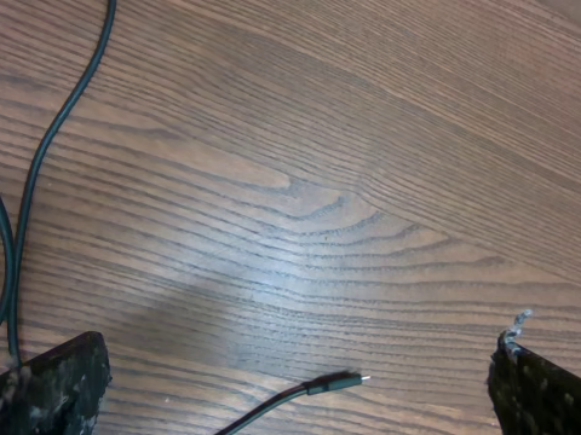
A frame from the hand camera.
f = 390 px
[INFO] distance camera to point <42, 104> (meters): 0.216
[INFO] which nearer point <381, 111> vs point <23, 63>: point <23, 63>
[INFO] distance from camera to point <341, 383> (meters): 0.243
[INFO] camera depth of point <318, 59> (meters): 0.277
[INFO] depth reading for point <300, 409> (meters): 0.238
[INFO] measured distance point <318, 59> to point <300, 409> (meters): 0.232
